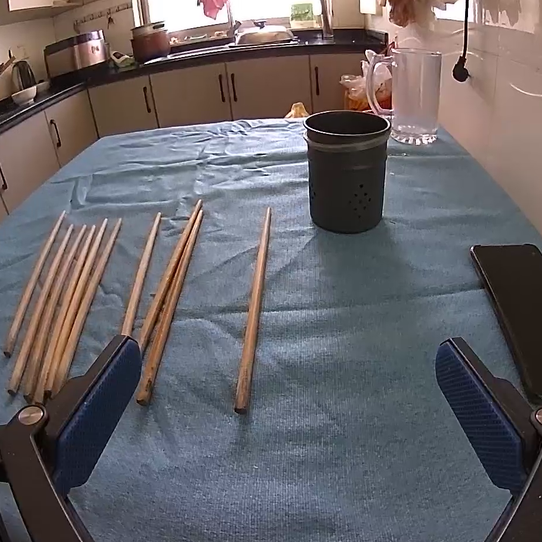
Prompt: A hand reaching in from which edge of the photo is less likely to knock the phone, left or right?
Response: left

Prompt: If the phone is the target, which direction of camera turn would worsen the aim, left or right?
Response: left

